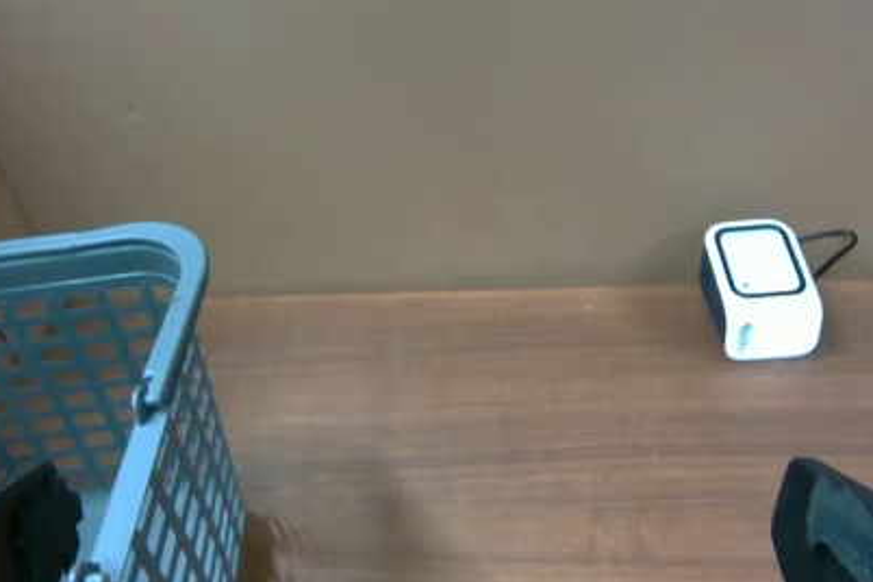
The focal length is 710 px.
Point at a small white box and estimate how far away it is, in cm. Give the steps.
Position in the image: (758, 279)
Edges: (735, 222), (784, 356)
Size in the image = sqrt((784 - 735)^2 + (356 - 222)^2) = 143 px
Actual size ≈ 14.0 cm
Distance = focal length * actual size / size in the image = 710 * 14.0 / 143 = 69.5 cm
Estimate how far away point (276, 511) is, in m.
0.617
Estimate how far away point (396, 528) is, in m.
0.590
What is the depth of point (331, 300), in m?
0.840
